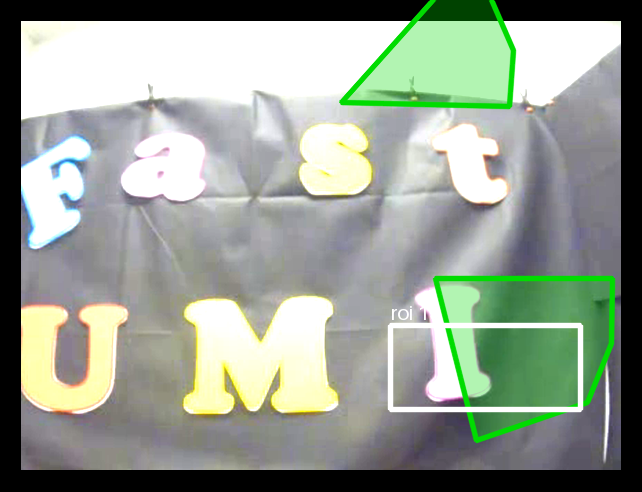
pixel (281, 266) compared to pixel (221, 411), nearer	pixel (221, 411)
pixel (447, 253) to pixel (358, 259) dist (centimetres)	22.6
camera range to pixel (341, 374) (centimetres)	95.6
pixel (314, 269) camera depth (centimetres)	108.0
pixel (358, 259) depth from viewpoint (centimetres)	109.6
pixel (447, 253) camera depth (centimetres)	109.9
